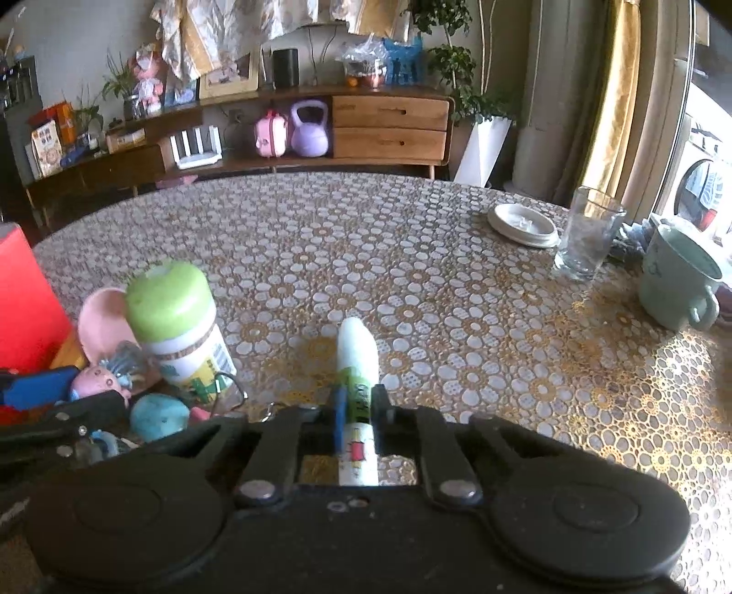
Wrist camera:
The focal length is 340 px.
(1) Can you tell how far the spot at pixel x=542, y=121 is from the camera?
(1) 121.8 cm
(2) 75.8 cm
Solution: 1
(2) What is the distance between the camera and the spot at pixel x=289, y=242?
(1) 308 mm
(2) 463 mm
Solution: 1
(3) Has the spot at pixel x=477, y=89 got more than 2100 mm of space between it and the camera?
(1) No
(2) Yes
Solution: 1
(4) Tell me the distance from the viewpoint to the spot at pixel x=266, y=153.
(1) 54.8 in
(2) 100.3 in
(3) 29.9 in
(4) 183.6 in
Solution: 1
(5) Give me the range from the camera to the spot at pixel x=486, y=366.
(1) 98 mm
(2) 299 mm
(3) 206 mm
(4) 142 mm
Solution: 3
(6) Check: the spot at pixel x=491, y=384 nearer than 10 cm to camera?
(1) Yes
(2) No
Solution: 2
